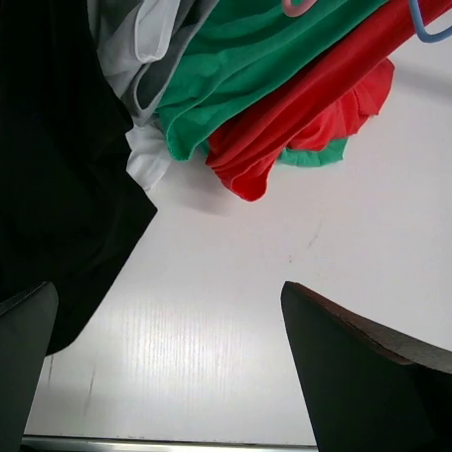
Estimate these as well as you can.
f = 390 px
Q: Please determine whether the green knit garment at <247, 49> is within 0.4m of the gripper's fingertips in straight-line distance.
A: yep
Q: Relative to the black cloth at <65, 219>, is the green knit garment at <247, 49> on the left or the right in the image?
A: right
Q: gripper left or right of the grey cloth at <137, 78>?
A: right
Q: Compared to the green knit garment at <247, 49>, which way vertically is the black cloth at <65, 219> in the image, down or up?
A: down
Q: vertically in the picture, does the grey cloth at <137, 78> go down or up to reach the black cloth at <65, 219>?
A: down
